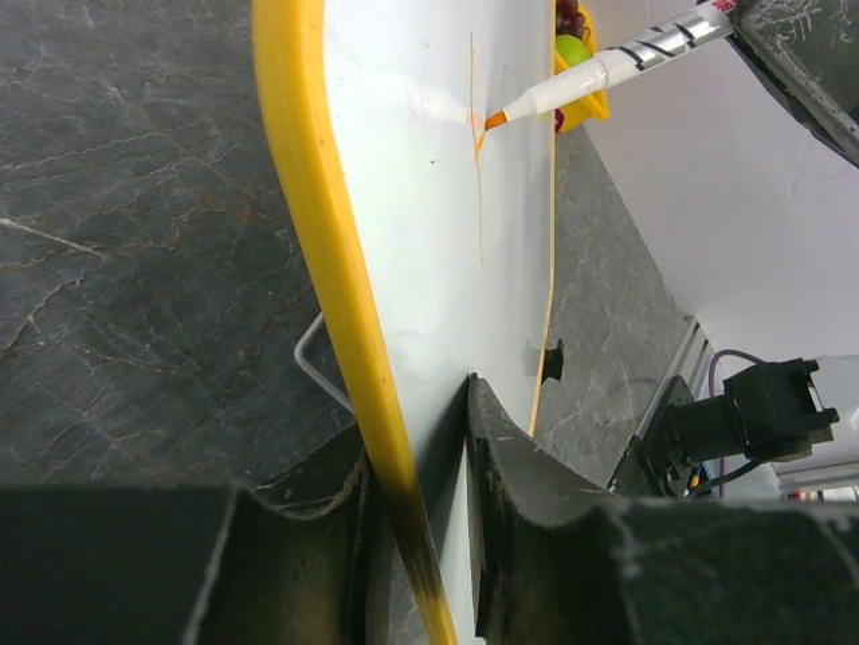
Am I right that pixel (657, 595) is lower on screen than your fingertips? yes
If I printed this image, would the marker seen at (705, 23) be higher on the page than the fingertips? yes
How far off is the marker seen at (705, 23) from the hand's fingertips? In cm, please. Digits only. 12.7
